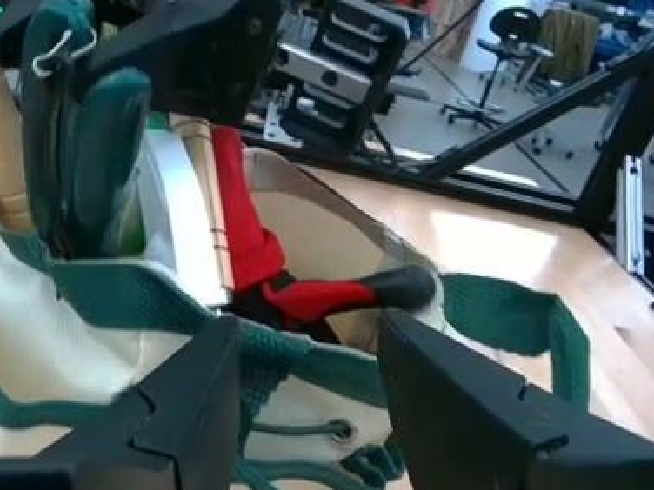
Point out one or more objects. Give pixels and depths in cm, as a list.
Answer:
- red-black glove (249,230): 25.0 cm

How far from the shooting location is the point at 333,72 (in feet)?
0.69

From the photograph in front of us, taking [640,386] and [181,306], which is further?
[640,386]

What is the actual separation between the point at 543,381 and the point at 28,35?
0.41 metres

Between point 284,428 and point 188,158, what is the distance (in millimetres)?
108

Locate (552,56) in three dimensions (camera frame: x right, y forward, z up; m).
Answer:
(1.714, 4.557, 1.460)

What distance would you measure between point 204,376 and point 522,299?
160 millimetres

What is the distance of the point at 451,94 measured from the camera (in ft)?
15.97

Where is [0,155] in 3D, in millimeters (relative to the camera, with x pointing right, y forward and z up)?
(-98, 158, 27)

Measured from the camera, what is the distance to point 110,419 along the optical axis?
6.4 cm

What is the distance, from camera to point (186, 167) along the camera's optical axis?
209 millimetres

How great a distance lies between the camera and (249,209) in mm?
257

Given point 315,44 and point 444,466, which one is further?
point 315,44

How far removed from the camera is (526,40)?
182.62 inches

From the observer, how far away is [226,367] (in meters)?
0.08

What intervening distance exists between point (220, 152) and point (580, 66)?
15.801ft

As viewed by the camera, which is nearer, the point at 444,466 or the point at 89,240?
the point at 444,466

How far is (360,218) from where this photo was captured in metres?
0.26
